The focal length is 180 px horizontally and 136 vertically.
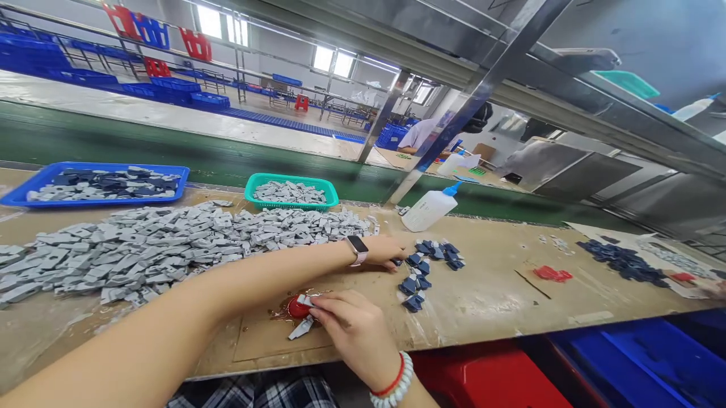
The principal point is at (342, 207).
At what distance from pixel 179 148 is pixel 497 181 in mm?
1922

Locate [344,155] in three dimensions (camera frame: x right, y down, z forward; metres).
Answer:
(0.009, -0.349, 0.909)

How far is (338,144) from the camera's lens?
1082 mm

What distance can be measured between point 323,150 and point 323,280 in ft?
2.589

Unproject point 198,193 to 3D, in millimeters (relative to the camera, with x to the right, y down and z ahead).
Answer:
(-345, -45, 431)

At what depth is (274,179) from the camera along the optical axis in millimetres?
497

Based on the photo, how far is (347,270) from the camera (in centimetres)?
35.2

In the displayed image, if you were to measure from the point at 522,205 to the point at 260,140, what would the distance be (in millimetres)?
2125

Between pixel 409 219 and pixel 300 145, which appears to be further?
pixel 300 145

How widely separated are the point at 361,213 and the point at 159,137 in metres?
0.796

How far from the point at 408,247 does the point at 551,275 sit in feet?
1.449

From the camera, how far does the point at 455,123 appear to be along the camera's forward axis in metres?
0.369

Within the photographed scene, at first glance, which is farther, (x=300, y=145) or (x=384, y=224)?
(x=300, y=145)

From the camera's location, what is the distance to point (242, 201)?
0.444 metres

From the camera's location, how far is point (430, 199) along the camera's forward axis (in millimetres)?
456

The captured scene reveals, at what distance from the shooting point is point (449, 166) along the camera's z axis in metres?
1.080

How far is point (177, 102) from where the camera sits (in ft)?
9.382

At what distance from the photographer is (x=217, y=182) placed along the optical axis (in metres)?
0.489

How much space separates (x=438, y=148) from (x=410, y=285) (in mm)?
394

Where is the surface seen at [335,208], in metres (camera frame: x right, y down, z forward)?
(-0.021, 0.003, 0.507)
